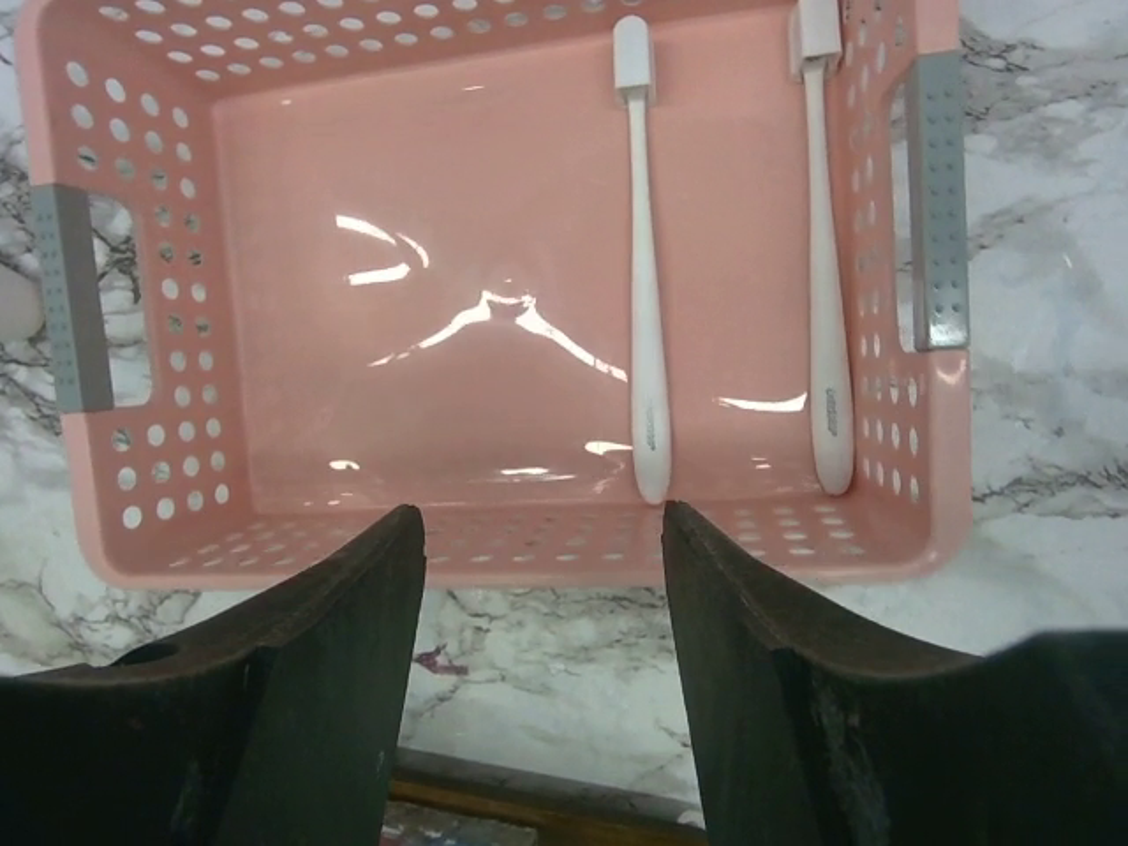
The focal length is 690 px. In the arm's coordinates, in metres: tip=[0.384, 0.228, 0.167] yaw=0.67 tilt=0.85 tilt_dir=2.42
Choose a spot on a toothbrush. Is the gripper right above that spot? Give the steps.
Toothbrush: pixel (631, 34)
Spot straight below the gripper: (623, 460)
Error right in the image ≈ 0.009 m
Error up in the image ≈ 0.161 m
Image right, in the arm's axes = (cos(yaw), sin(yaw)) = (cos(0.67), sin(0.67)) = (0.784, 0.621)
Image up, in the arm's axes = (-sin(yaw), cos(yaw)) = (-0.621, 0.784)
Move = error right * image right + error up * image up = 0.009 * (0.784, 0.621) + 0.161 * (-0.621, 0.784) = (-0.093, 0.132) m
Goal = tip + move = (0.384, 0.228) + (-0.093, 0.132) = (0.291, 0.360) m
Length of the move = sqrt((-0.093)^2 + 0.132^2) = 0.161 m
Lined up (within 0.02 m)? 0.161 >= 0.02, so no
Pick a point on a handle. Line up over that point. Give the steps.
Handle: pixel (60, 207)
Spot straight below the gripper: (623, 460)
Error right in the image ≈ -0.185 m
Error up in the image ≈ 0.095 m
Image right, in the arm's axes = (cos(yaw), sin(yaw)) = (cos(0.67), sin(0.67)) = (0.784, 0.621)
Image up, in the arm's axes = (-sin(yaw), cos(yaw)) = (-0.621, 0.784)
Move = error right * image right + error up * image up = -0.185 * (0.784, 0.621) + 0.095 * (-0.621, 0.784) = (-0.204, -0.040) m
Goal = tip + move = (0.384, 0.228) + (-0.204, -0.040) = (0.180, 0.188) m
Length of the move = sqrt((-0.204)^2 + (-0.040)^2) = 0.208 m
Lined up to begin with (within 0.02 m)? 0.208 >= 0.02, so no
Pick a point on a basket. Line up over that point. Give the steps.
Basket: pixel (374, 194)
Spot straight below the gripper: (623, 460)
Error right in the image ≈ -0.106 m
Error up in the image ≈ 0.116 m
Image right, in the arm's axes = (cos(yaw), sin(yaw)) = (cos(0.67), sin(0.67)) = (0.784, 0.621)
Image up, in the arm's axes = (-sin(yaw), cos(yaw)) = (-0.621, 0.784)
Move = error right * image right + error up * image up = -0.106 * (0.784, 0.621) + 0.116 * (-0.621, 0.784) = (-0.155, 0.025) m
Goal = tip + move = (0.384, 0.228) + (-0.155, 0.025) = (0.229, 0.253) m
Length of the move = sqrt((-0.155)^2 + 0.025^2) = 0.157 m
Lined up to begin with (within 0.02 m)? 0.157 >= 0.02, so no
